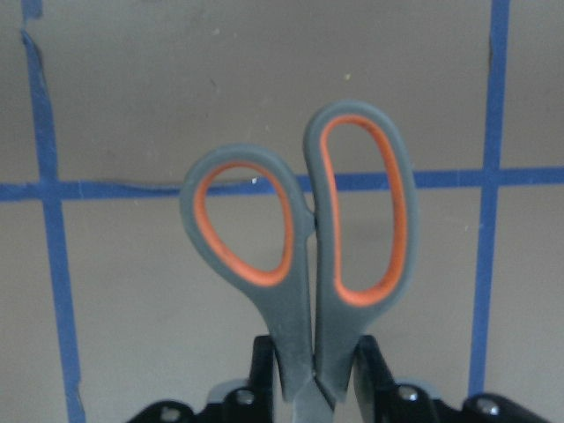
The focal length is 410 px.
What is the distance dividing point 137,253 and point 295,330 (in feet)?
0.390

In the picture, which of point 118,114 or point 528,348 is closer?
point 118,114

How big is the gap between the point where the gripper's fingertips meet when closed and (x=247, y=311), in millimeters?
79

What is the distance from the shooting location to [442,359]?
24.6cm

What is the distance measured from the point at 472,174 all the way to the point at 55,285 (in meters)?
0.238

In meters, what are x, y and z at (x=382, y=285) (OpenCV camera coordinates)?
(0.042, 0.031, 0.173)

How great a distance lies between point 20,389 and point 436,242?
250mm

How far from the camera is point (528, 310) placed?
0.245m

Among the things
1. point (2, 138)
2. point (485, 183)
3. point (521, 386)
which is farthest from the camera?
point (521, 386)

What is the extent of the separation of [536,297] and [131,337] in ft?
0.779

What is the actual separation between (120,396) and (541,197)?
26.8cm

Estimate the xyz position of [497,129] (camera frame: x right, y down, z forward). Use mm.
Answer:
(118, -46, 226)

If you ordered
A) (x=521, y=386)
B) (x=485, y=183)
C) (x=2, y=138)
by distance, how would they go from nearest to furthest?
(x=2, y=138) < (x=485, y=183) < (x=521, y=386)

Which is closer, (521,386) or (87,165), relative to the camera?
(87,165)

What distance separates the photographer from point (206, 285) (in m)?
0.228

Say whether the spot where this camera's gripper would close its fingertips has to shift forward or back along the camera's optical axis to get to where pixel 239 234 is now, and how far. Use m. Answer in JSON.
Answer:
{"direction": "forward", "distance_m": 0.064}

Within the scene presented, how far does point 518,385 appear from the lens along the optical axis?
25.2cm

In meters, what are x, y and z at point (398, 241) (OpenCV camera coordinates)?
(0.055, 0.013, 0.196)

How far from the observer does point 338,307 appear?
0.139m

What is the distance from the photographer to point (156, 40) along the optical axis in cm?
20.6

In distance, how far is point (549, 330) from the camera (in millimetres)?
248

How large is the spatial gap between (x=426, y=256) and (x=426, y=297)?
24 mm

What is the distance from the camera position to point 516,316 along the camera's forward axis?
245mm

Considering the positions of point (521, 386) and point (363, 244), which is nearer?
point (363, 244)

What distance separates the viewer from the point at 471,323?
0.798 feet

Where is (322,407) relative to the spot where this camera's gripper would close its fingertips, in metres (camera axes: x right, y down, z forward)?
(0.002, 0.013, -0.012)

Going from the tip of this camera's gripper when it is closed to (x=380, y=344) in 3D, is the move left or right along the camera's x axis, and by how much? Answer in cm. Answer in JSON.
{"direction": "right", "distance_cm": 4.5}
